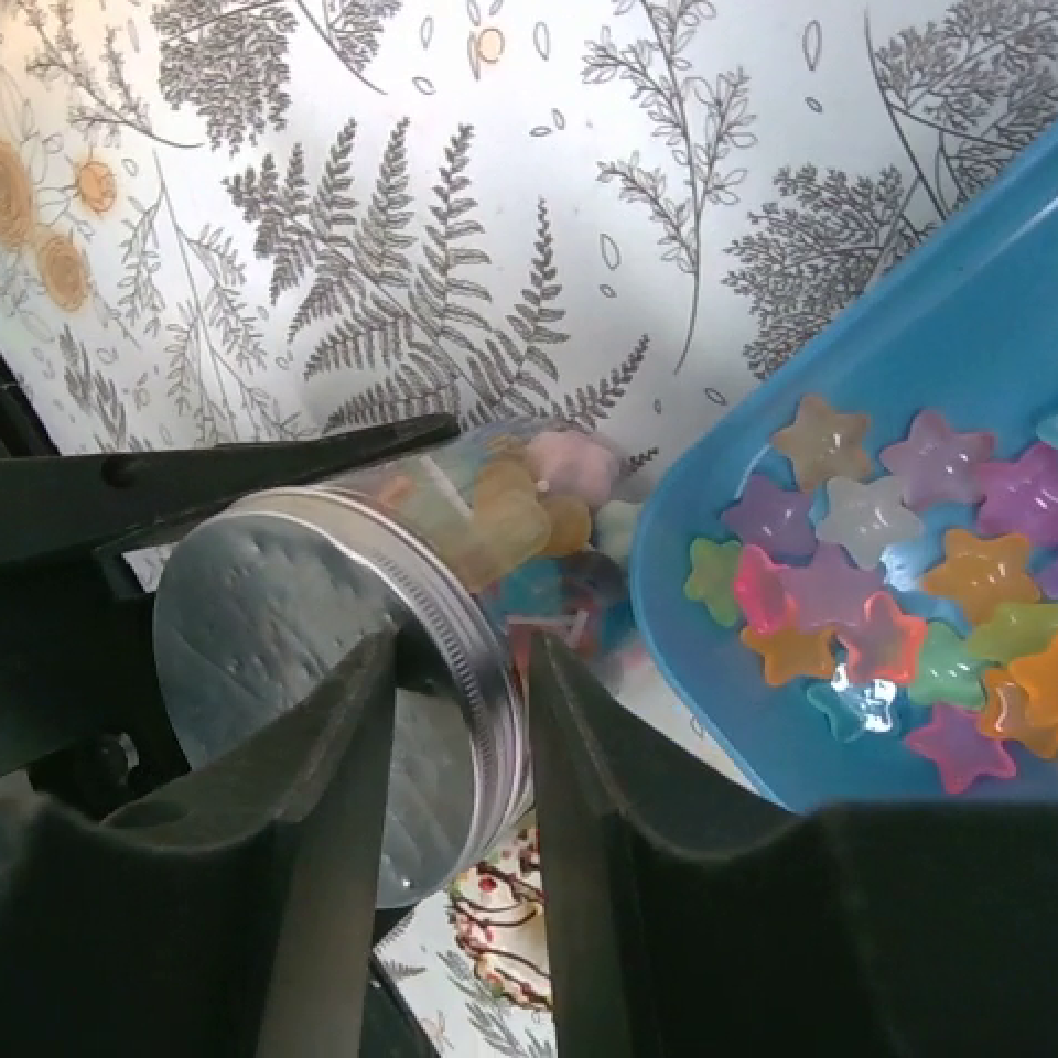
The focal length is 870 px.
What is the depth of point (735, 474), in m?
0.204
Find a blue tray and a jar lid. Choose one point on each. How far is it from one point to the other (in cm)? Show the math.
Blue tray: pixel (1045, 285), depth ≈ 16.3 cm
Jar lid: pixel (276, 585), depth ≈ 16.1 cm
Difference in the image plane ≈ 15.6 cm
Depth difference = 16.3 - 16.1 = 0.2 cm
Straight-line distance = √(difference in the image plane² + depth difference²) = √(15.6² + 0.2²) = 15.6 cm
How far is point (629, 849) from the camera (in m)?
0.061
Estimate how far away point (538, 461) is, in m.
0.201
